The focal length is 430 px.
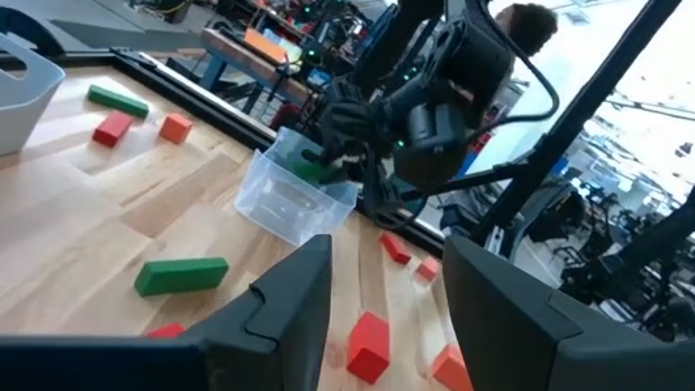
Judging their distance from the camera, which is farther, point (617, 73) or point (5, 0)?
point (5, 0)

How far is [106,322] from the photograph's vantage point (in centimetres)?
28.9

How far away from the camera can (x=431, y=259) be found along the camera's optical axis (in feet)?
2.408

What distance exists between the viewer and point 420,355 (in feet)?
1.561

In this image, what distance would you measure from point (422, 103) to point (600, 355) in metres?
0.411

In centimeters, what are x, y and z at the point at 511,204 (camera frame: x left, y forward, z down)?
(-29.8, 76.4, 1.6)

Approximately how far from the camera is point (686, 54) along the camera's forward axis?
135.90 inches

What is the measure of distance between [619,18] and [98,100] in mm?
4604

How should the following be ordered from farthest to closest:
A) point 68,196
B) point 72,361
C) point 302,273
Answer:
point 68,196, point 302,273, point 72,361

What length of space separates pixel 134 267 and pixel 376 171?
28.1cm

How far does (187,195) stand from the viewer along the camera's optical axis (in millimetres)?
493

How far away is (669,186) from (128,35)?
5.293 m

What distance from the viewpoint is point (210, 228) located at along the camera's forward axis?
1.511ft

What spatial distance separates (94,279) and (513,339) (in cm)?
32.6

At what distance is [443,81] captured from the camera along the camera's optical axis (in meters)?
0.423

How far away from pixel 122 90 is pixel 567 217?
109.24 inches

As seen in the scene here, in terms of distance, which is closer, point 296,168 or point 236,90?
point 296,168

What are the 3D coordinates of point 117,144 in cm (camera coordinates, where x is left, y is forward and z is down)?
(27.2, 50.2, -6.0)

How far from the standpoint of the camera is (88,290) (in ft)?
0.995

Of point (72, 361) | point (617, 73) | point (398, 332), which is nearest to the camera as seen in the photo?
point (72, 361)

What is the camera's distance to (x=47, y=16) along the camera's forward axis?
3236 mm

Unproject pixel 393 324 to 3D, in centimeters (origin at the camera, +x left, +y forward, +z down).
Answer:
(-5.4, 49.9, 15.1)

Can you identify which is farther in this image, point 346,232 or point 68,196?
point 346,232
